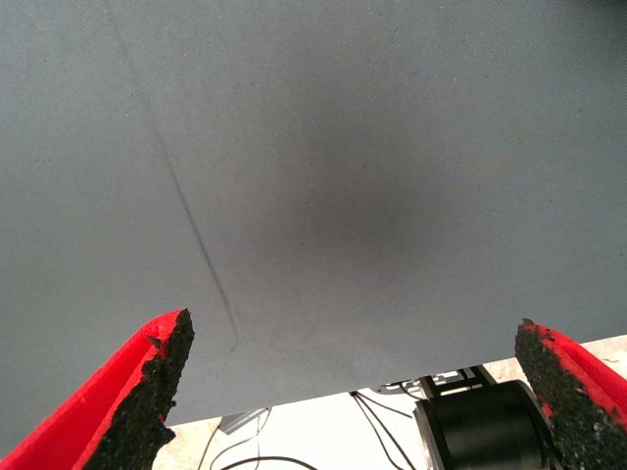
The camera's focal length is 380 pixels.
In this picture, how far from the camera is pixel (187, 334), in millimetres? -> ~91 mm
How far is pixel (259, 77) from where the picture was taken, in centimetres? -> ~20.8 cm
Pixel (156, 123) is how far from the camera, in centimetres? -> ~21.4 cm
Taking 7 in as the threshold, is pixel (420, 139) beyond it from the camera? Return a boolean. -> True
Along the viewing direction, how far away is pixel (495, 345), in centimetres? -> ~30.1 cm
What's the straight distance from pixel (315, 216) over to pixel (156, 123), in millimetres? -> ~107 mm
